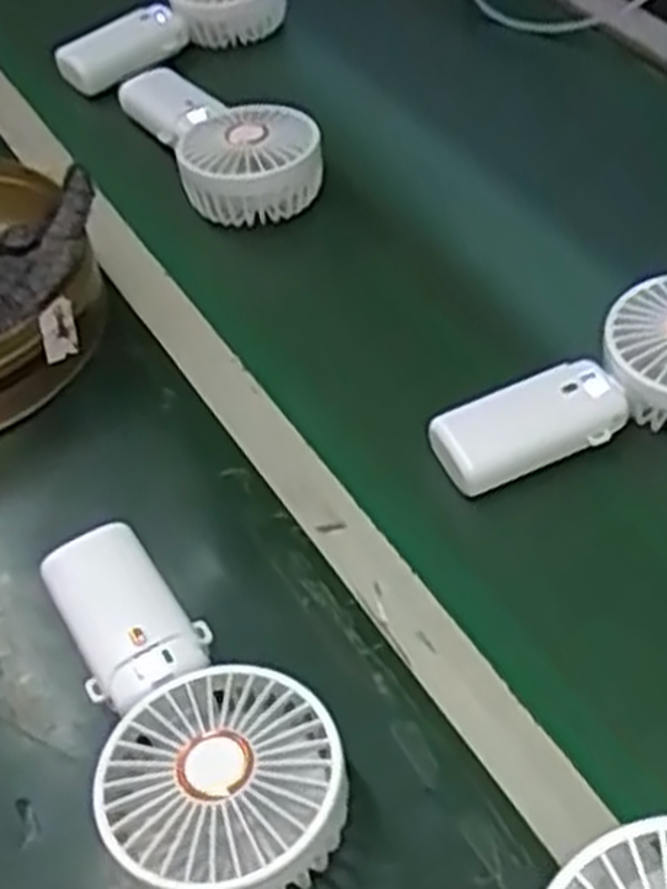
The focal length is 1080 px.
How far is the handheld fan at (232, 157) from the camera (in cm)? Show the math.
Opposite edges: (118, 98), (323, 165)
True span ≈ 14.5 cm
Span in pixels = √((323 - 118)² + (165 - 98)²) = 216 px
Depth = focal length · true span / span in pixels = 1080 · 14.5 / 216 = 72.5 cm
